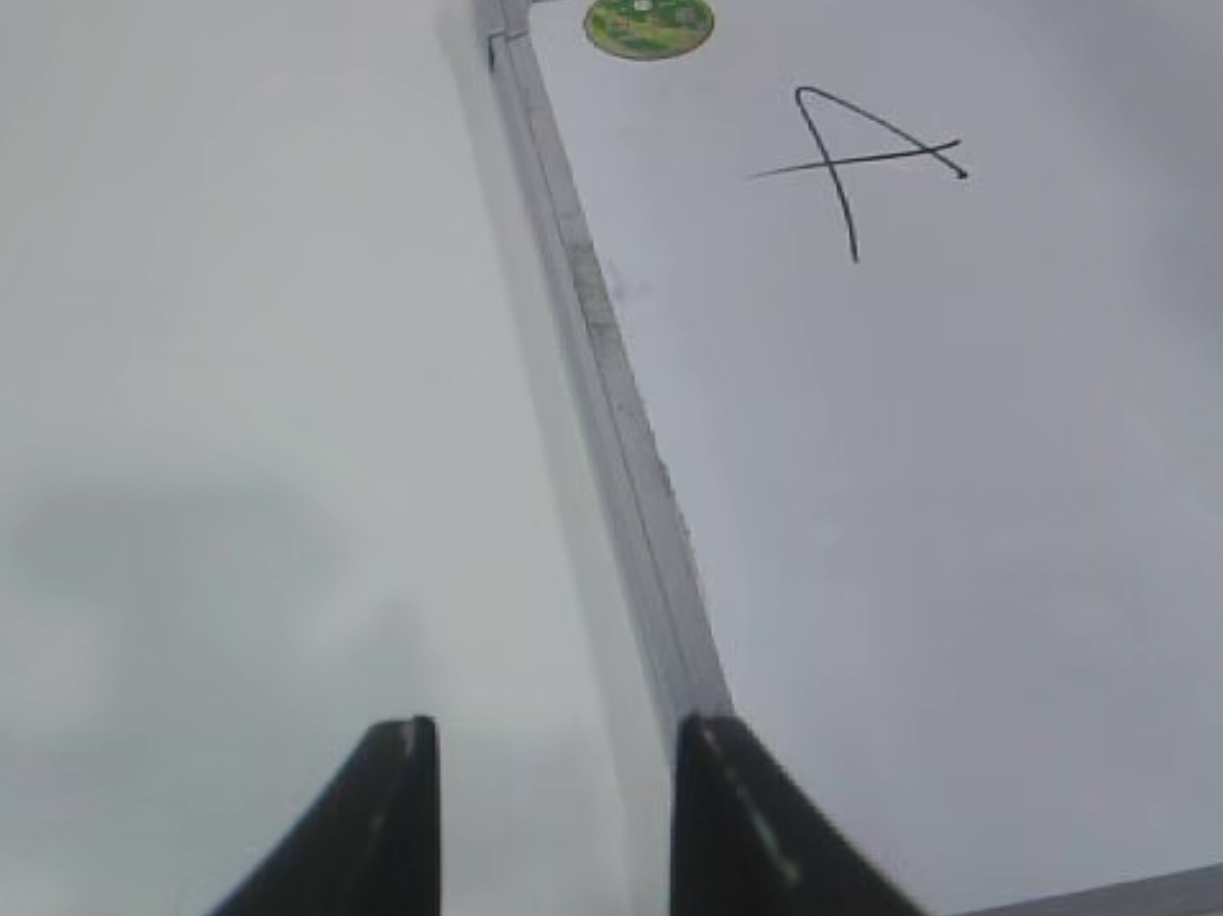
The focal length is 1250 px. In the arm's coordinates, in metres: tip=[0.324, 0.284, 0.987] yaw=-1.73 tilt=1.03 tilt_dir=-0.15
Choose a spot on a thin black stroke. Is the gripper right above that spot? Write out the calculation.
Thin black stroke: pixel (830, 162)
Spot straight below the gripper: below the image
Gap right in the image ≈ 0.110 m
Gap up in the image ≈ 0.359 m
Image right, in the arm's axes = (cos(yaw), sin(yaw)) = (cos(-1.73), sin(-1.73)) = (-0.159, -0.987)
Image up, in the arm's axes = (-sin(yaw), cos(yaw)) = (0.987, -0.159)
Move = gap right · image right + gap up · image up = 0.110 · (-0.159, -0.987) + 0.359 · (0.987, -0.159) = (0.337, -0.166) m
New position = tip + move = (0.324, 0.284) + (0.337, -0.166) = (0.661, 0.118) m
Length of the move = √(0.337² + (-0.166)²) = 0.376 m
Lined up (within 0.02 m)? 0.376 ≥ 0.02, so no
